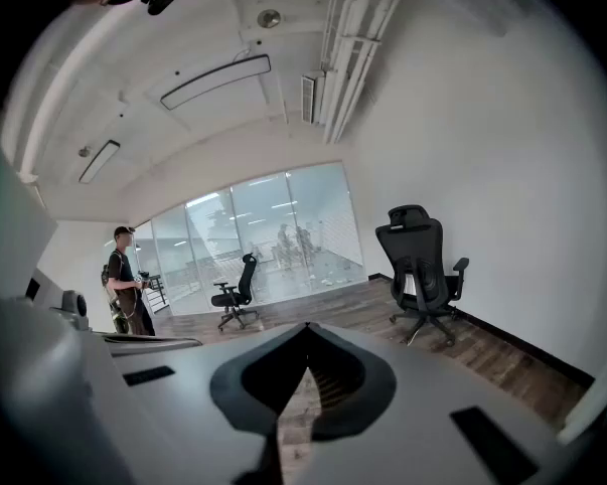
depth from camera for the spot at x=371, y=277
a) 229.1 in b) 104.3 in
b
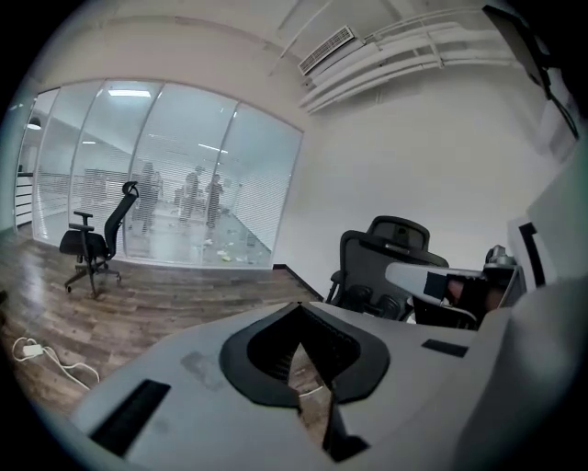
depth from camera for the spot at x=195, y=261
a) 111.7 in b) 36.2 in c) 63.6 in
c
